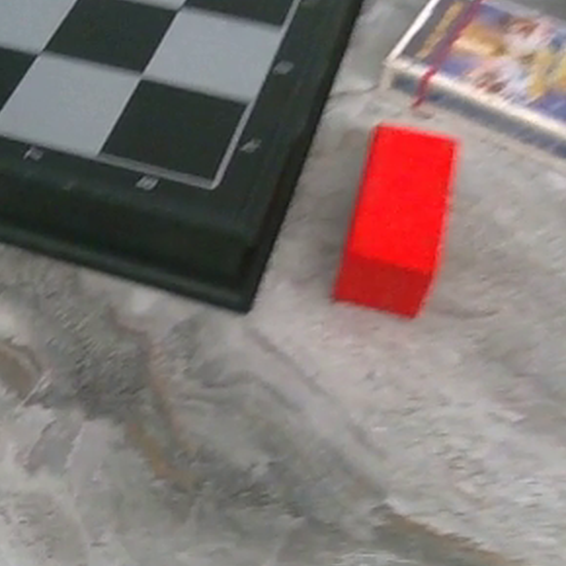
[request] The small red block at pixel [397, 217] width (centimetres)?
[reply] Maybe 3.0 centimetres.
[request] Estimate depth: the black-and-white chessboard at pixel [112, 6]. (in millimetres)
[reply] It's 291 millimetres away.
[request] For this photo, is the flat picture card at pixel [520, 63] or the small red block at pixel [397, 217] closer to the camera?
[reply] The small red block is nearer the lens.
